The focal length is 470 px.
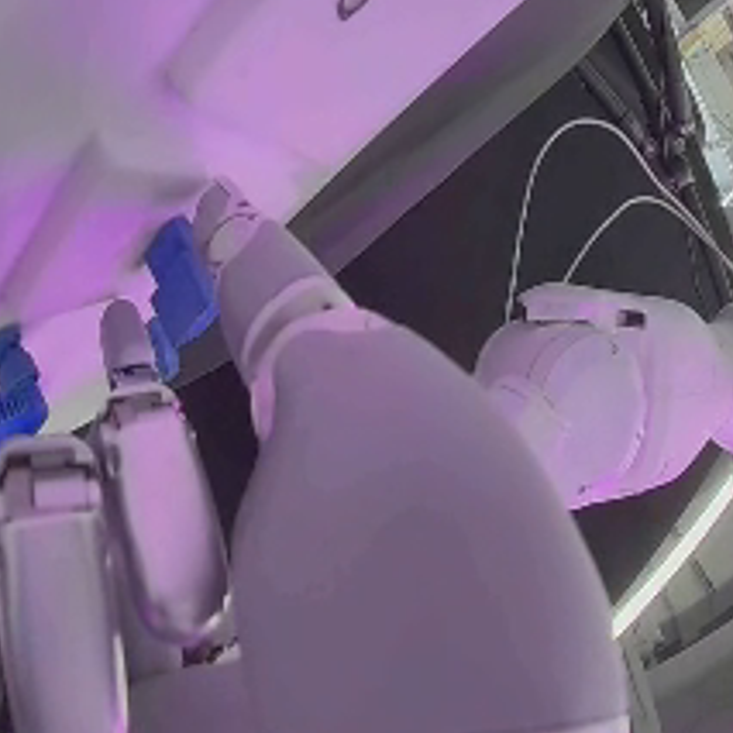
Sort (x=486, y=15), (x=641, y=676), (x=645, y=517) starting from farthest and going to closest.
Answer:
(x=641, y=676), (x=645, y=517), (x=486, y=15)

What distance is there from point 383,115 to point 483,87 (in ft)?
0.46

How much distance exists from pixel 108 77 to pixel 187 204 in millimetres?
58

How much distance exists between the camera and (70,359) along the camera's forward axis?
6.60 inches

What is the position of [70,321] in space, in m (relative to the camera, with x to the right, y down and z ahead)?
(-0.102, -0.013, 0.138)

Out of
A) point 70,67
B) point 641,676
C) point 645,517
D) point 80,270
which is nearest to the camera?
point 70,67

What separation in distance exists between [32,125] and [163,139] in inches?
1.41

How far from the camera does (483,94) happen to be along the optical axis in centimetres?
30.9

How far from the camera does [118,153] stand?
0.283ft

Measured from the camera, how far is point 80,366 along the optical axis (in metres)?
0.18

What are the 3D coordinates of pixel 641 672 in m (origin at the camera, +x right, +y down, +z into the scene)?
(1.654, 1.354, 2.268)

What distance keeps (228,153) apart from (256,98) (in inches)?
0.92

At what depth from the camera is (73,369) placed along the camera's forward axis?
0.18 m

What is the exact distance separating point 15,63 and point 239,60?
4.6 cm

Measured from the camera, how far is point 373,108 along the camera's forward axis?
17.3 cm

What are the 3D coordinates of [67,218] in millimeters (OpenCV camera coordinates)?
(-66, -28, 88)

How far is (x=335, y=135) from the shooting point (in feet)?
0.55

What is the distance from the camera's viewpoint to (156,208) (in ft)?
0.38

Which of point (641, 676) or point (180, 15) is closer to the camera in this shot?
point (180, 15)

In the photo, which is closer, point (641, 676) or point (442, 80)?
point (442, 80)

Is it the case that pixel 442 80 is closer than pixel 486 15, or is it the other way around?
pixel 486 15

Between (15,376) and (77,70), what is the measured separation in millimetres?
83

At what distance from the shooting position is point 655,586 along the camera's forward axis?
201.7 centimetres
